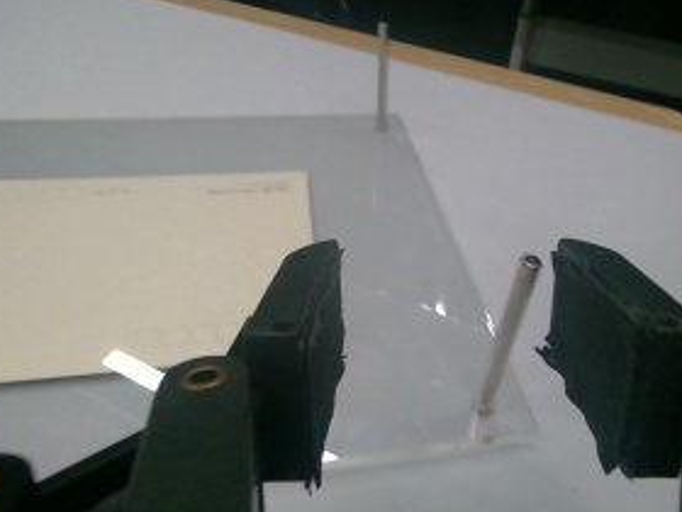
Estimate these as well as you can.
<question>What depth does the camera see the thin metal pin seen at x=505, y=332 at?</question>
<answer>Approximately 15.5 cm.</answer>
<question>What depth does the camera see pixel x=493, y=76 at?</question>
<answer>Approximately 48.6 cm.</answer>
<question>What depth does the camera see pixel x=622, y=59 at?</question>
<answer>Approximately 154.9 cm.</answer>
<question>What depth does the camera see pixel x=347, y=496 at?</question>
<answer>Approximately 16.4 cm.</answer>
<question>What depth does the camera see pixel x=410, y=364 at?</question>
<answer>Approximately 20.3 cm.</answer>
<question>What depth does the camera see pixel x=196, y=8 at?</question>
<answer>Approximately 53.9 cm.</answer>
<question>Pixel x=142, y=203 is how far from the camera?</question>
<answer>Looks like 27.9 cm.</answer>
